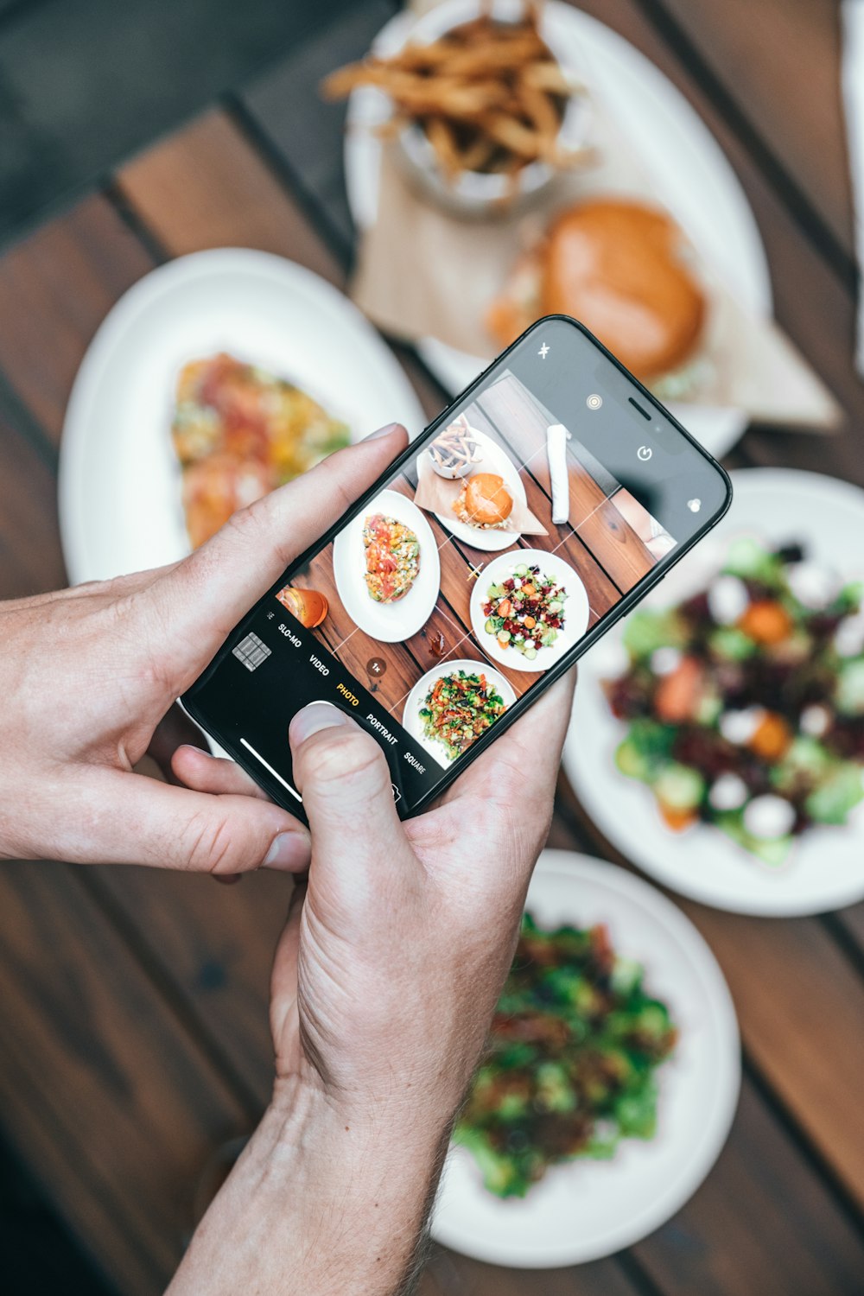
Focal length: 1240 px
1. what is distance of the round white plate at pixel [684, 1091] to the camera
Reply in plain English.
Its depth is about 76.3 centimeters.
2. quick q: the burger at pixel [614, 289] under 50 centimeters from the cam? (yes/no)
no
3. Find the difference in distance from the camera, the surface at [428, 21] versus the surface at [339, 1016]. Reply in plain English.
Approximately 18.3 centimeters.
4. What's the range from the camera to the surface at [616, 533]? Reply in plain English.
Around 55.9 centimeters.
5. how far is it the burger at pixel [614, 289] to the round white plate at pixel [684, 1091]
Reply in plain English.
Estimated: 49.0 centimeters.
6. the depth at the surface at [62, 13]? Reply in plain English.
Maybe 86.9 centimeters.
